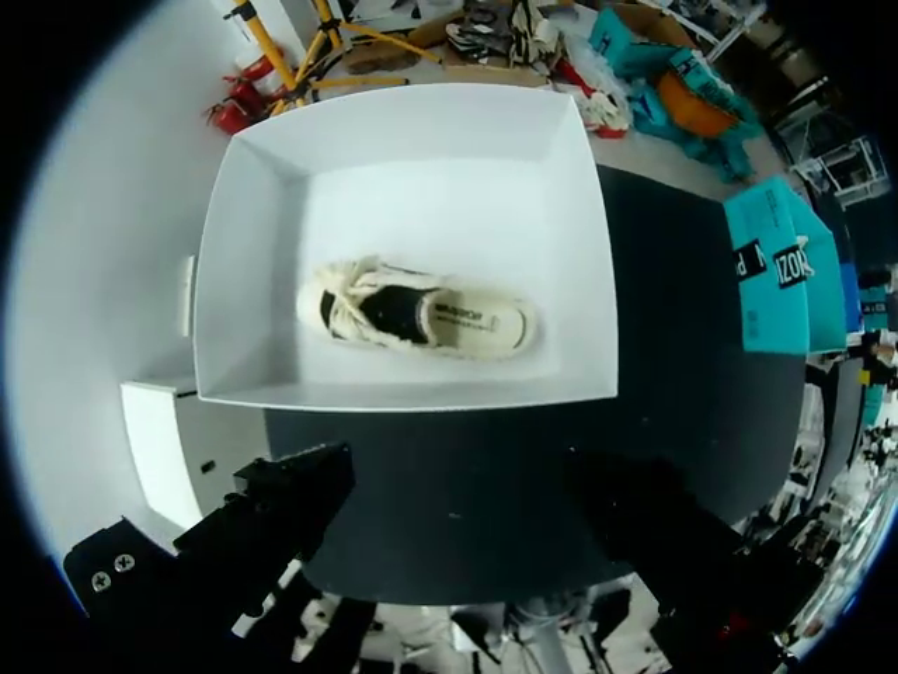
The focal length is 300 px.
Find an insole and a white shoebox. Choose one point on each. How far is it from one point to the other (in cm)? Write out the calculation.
Insole: at (472, 322), depth ≈ 31.7 cm
White shoebox: at (469, 181), depth ≈ 33.7 cm
Difference in the image plane ≈ 18.3 cm
Depth difference = 33.7 - 31.7 = 2.0 cm
Straight-line distance = sqrt(difference in the image plane^2 + depth difference^2) = sqrt(18.3^2 + 2.0^2) = 18.4 cm
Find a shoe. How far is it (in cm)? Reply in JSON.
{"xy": [366, 301], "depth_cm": 27.5}
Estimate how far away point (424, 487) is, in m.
0.345
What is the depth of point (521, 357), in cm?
34.0
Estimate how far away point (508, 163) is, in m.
0.337
